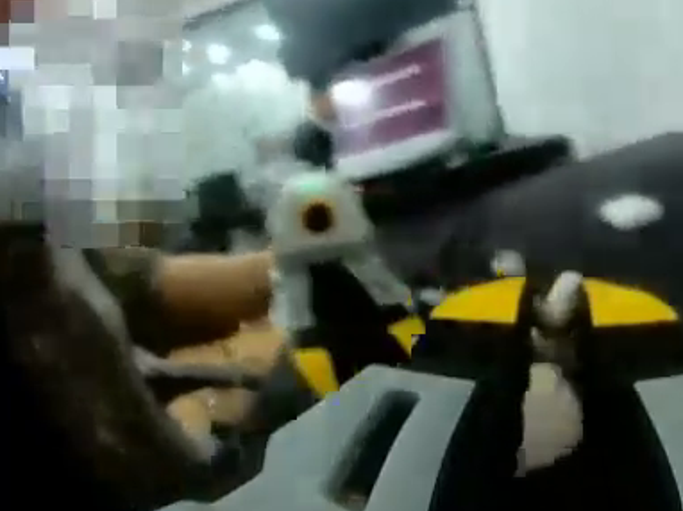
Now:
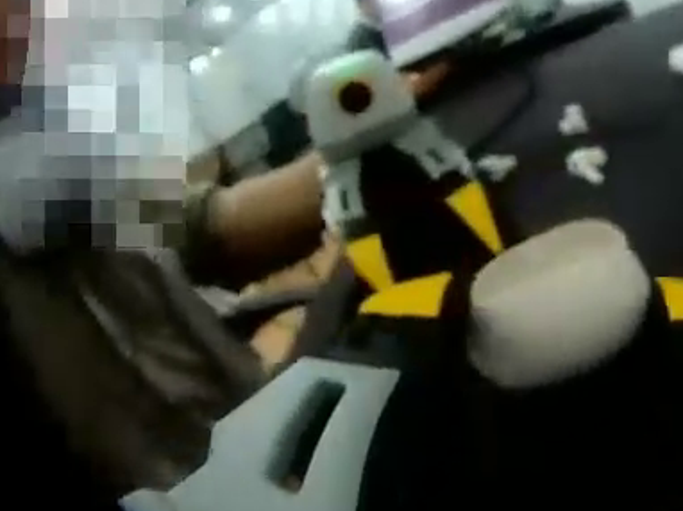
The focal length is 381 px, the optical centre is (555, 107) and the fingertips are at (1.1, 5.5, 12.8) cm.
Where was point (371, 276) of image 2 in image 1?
[315, 383]
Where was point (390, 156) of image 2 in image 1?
[338, 274]
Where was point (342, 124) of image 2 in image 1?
[302, 238]
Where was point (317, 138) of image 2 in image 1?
[275, 243]
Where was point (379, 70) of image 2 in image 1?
[343, 197]
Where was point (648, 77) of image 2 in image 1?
[581, 226]
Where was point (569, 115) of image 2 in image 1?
[501, 257]
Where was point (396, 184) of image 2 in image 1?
[342, 303]
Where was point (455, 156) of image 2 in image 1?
[398, 289]
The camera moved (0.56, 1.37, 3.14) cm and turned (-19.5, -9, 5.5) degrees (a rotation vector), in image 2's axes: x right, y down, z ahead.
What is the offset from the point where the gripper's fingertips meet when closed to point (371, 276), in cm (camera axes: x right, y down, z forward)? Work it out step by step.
Match in image 1: (315, 383)
Lens distortion: too large to triangulate
Estimated depth ≈ 15.6 cm
Right of the camera ≈ -8.9 cm
Down from the camera ≈ 8.2 cm
Offset = (right, down, depth) - fingertips = (-8.9, 8.2, 15.6) - (1.1, 5.5, 12.8) = (-10.0, 2.7, 2.8) cm
Between the fingers? no
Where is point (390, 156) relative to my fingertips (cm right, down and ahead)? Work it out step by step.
Match in image 1: (338, 274)
Lens distortion: too large to triangulate
Estimated depth ≈ 25.0 cm
Right of the camera ≈ -11.6 cm
Down from the camera ≈ 3.4 cm
Offset = (right, down, depth) - fingertips = (-11.6, 3.4, 25.0) - (1.1, 5.5, 12.8) = (-12.7, -2.1, 12.2) cm
Between the fingers? no
